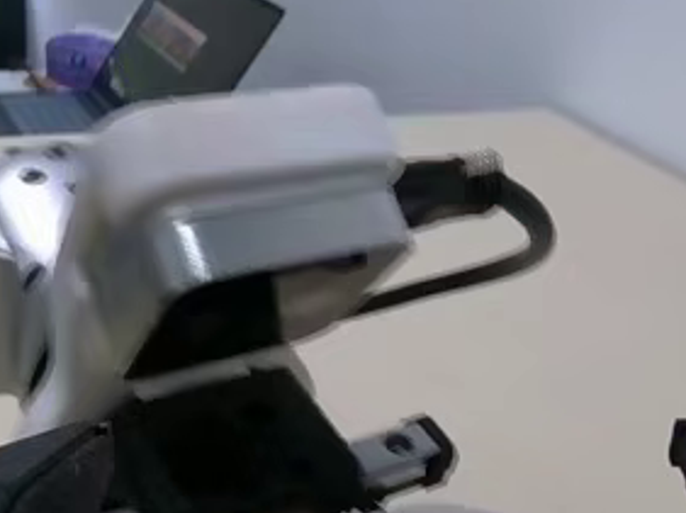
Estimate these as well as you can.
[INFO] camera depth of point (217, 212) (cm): 14
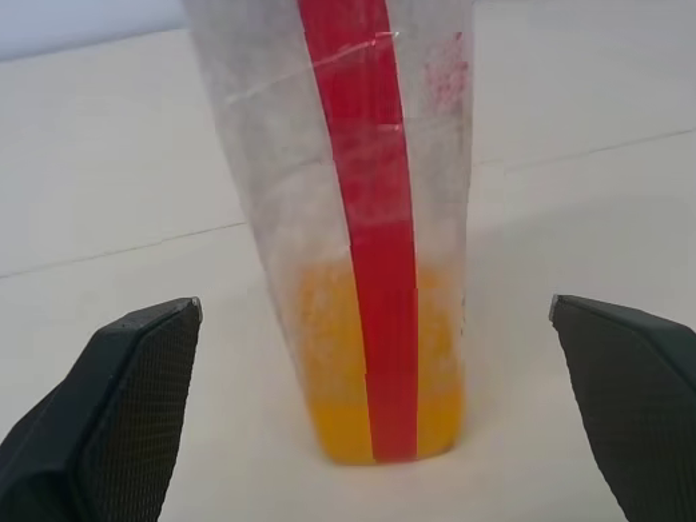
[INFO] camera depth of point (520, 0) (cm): 46
